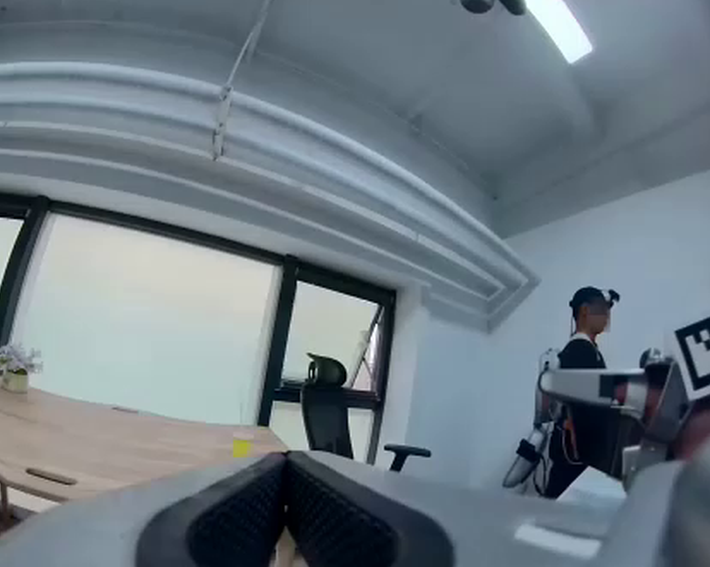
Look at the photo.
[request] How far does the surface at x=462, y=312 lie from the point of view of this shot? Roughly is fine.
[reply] 225 cm
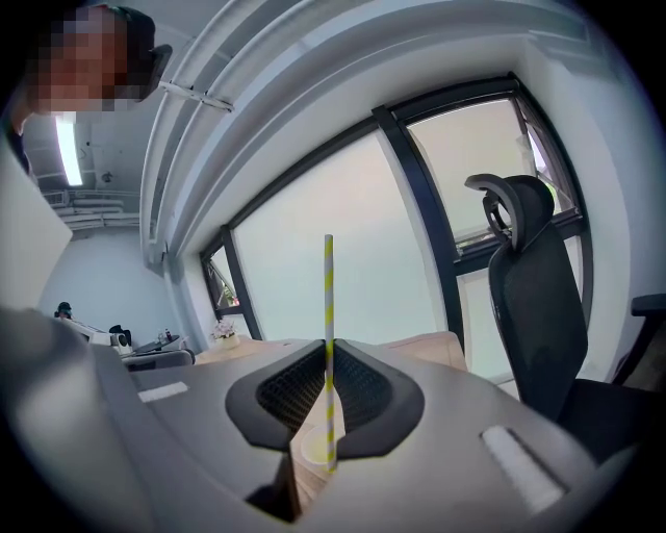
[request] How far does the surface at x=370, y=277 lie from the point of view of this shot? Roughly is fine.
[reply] 88 cm
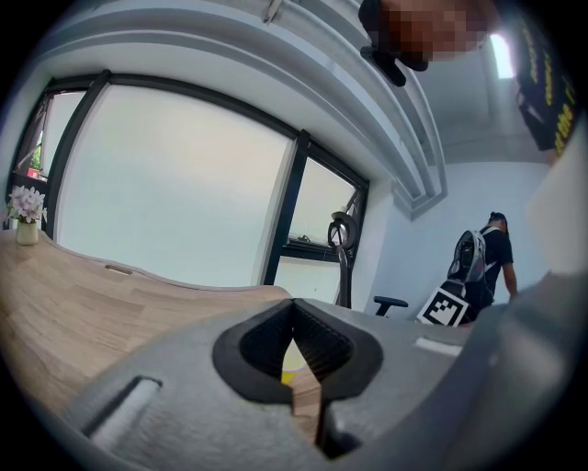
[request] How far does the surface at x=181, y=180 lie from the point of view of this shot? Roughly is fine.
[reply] 65 cm
